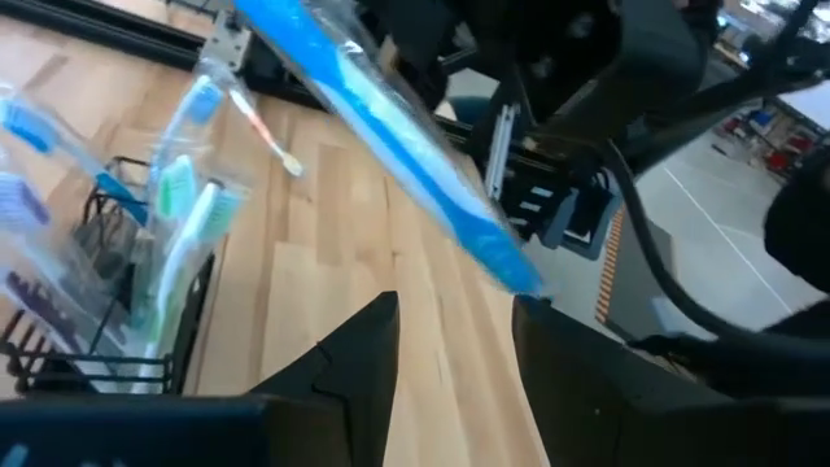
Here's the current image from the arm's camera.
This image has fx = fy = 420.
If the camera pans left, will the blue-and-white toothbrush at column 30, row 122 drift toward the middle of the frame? Yes
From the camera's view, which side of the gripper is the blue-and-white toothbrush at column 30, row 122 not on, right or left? Right
